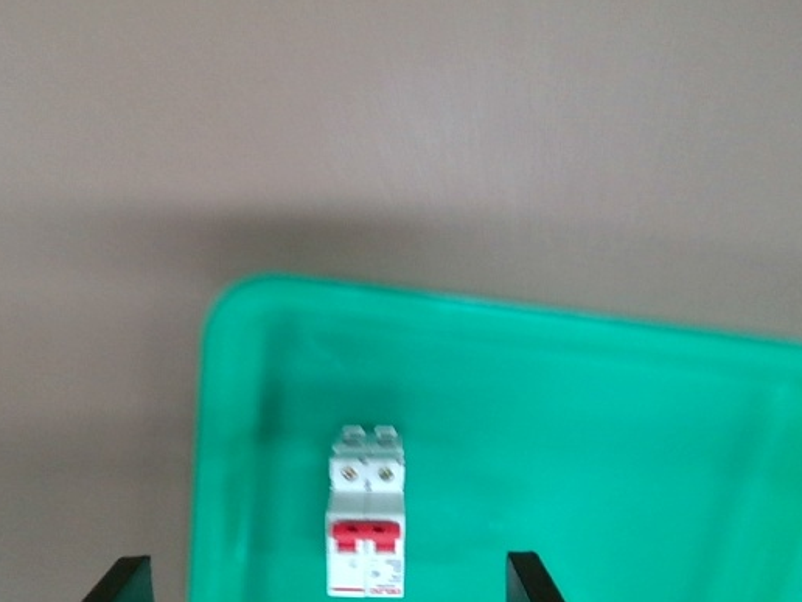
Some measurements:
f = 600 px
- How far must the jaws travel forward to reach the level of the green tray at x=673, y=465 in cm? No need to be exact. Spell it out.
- Seventeen centimetres
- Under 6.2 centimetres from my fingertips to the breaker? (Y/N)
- N
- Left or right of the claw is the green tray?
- Right
